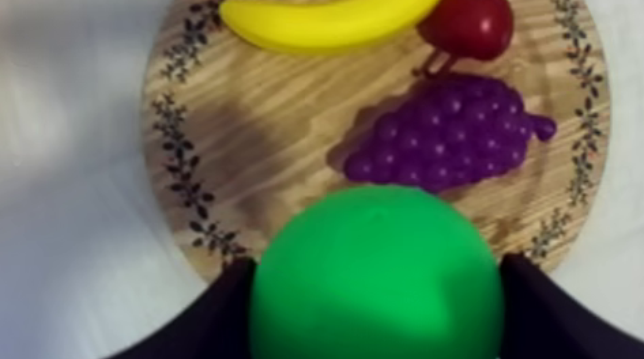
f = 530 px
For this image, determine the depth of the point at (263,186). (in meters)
0.340
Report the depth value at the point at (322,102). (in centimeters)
33.6
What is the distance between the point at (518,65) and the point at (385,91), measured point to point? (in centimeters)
9.9
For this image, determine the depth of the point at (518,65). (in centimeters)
34.8
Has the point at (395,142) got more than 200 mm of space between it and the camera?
Yes
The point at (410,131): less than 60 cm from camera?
Yes
